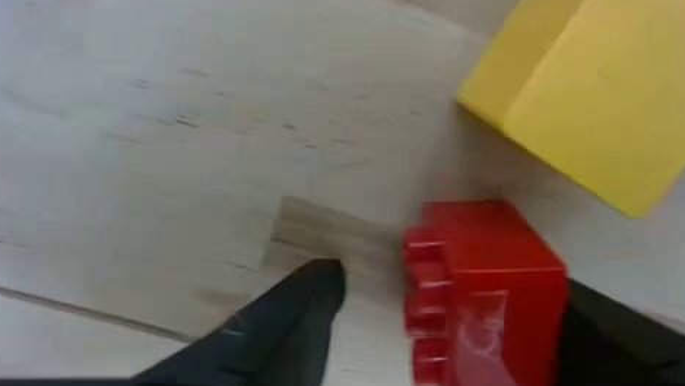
- what is distance of the spot at <62, 82> to the camera
(Unit: inches)
- I'd say 3.9 inches.
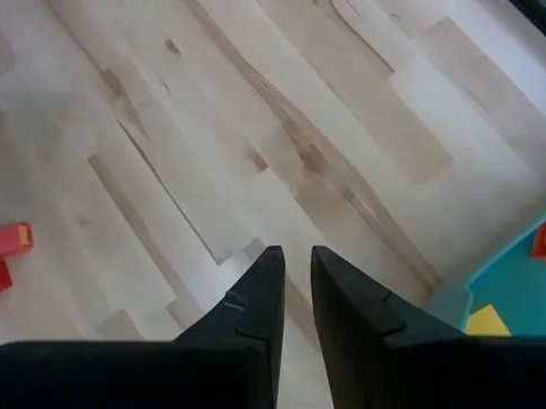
- what is distance of the spot at <58, 122> to the camera
(Unit: inches)
- I'd say 13.8 inches.
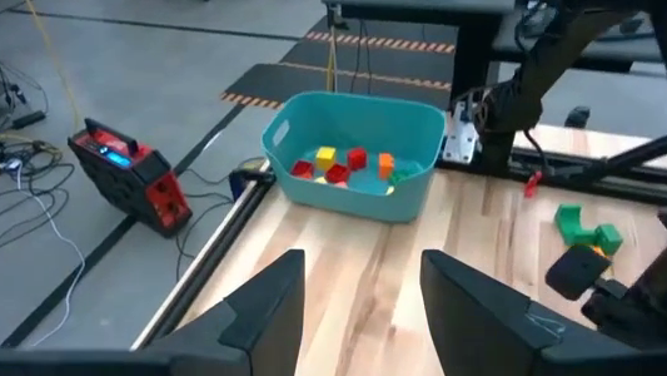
- what is distance of the spot at <388, 359> to the camera
(Unit: inches)
- I'd say 19.4 inches.
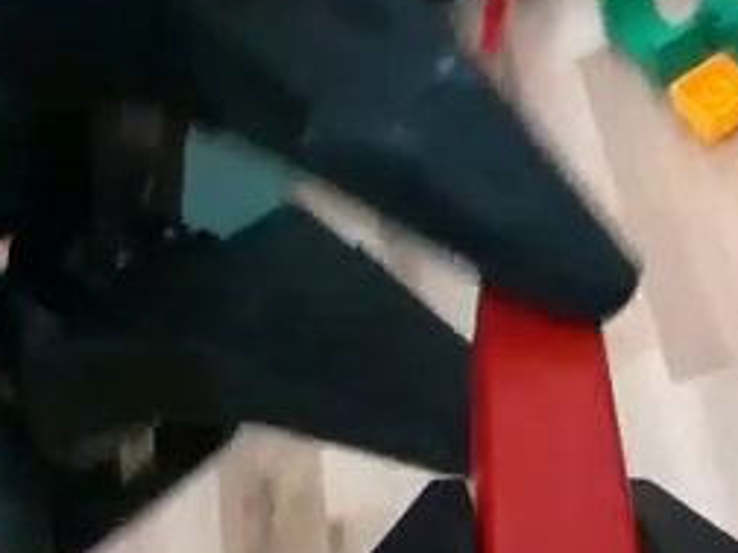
- what is distance of the spot at <455, 74> to the camera
(Unit: inches)
- I'd say 4.7 inches.
